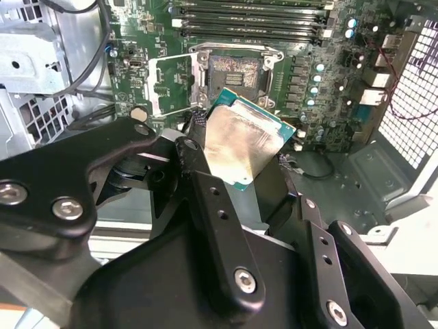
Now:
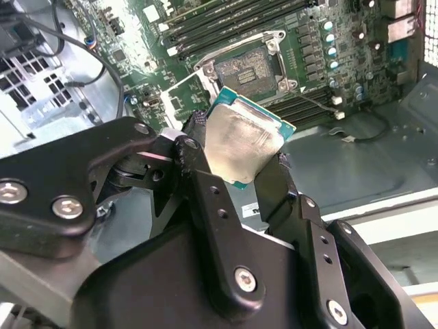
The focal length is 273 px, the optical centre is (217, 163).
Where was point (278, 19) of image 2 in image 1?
[282, 41]
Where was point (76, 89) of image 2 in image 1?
[51, 11]
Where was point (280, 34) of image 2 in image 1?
[278, 55]
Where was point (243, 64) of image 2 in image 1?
[236, 67]
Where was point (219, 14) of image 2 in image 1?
[235, 10]
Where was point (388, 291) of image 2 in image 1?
on the gripper
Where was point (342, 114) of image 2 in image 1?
[300, 147]
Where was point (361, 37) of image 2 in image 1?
[340, 89]
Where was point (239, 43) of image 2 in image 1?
[240, 46]
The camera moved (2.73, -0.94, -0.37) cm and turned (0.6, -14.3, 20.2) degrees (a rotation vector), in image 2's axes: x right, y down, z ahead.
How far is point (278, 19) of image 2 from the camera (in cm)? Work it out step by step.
Match in image 1: (282, 41)
Lens distortion: small
Corrected for the turn = (282, 41) rotated by (-0.6, 14.3, -20.2) degrees = (307, 7)
Shift in x = 307 - 278 = 29 px
Pixels from centre = 307 - 217 = 90 px
Depth = (focal length * move right - pixels from centre * move ahead) / shift = (273 * 2.73 - 90 * (-0.37)) / 29 = (745.29 - (-33.3)) / 29 = 778.59 / 29 = 26.8 cm
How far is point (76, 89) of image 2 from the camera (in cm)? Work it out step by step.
Match in image 1: (51, 11)
Lens distortion: small
Corrected for the turn = (51, 11) rotated by (-0.6, 14.3, -20.2) degrees = (98, 80)
Shift in x = 98 - 76 = 22 px
Pixels from centre = 98 - 217 = -119 px
Depth = (focal length * move right - pixels from centre * move ahead) / shift = (273 * 2.73 - (-119) * (-0.37)) / 22 = (745.29 - 44.03) / 22 = 701.26 / 22 = 31.9 cm
